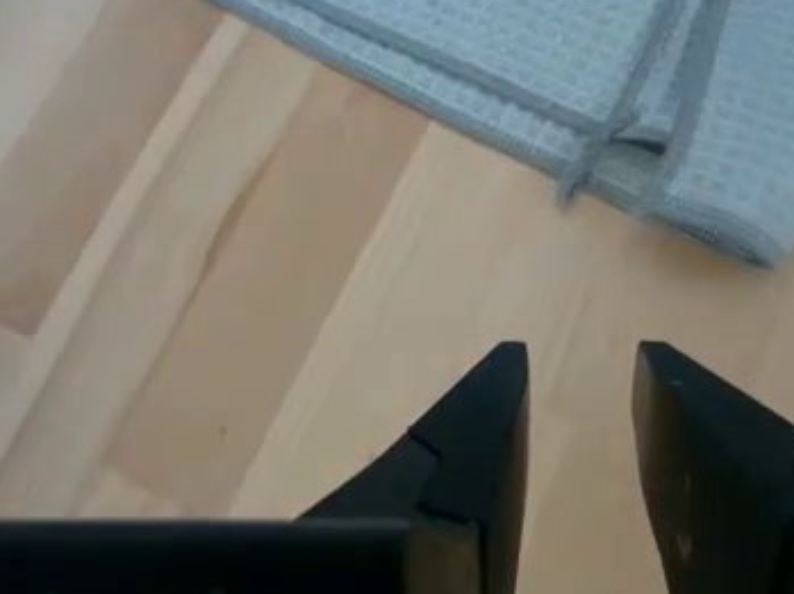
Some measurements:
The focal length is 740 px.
Measured from the fingertips, the grey towel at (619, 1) is 20.9 centimeters away.
